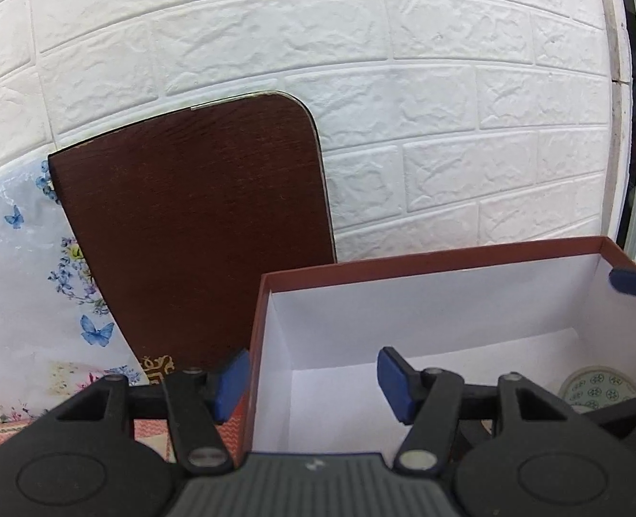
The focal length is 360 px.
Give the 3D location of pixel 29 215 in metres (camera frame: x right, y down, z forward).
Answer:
(-0.239, -0.038, 0.222)

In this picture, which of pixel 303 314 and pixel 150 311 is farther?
pixel 150 311

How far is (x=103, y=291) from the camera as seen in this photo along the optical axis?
10.57 inches

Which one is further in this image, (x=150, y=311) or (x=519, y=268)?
(x=150, y=311)

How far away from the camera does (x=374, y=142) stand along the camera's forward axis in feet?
1.019

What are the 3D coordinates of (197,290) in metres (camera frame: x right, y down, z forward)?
(-0.104, 0.027, 0.293)

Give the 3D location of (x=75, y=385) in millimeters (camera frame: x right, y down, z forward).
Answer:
(-255, 131, 292)

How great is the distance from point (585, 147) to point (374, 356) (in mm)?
431

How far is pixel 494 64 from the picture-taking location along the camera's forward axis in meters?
0.304

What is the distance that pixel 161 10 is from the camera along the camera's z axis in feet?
0.689

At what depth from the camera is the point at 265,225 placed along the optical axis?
0.945 feet

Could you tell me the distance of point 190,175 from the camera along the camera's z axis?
256 millimetres

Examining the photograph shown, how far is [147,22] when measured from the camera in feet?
0.693

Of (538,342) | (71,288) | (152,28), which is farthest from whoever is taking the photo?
(538,342)

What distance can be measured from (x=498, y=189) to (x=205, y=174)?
1.045 ft

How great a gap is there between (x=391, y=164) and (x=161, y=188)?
20.6cm

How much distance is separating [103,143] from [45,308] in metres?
0.161

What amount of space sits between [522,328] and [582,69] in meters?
0.373

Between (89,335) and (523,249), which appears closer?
(523,249)

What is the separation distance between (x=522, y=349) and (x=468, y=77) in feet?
0.883

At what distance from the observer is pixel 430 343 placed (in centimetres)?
28.4

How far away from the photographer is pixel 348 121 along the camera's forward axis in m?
0.295

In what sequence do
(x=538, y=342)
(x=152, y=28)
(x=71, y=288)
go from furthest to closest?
(x=538, y=342)
(x=71, y=288)
(x=152, y=28)
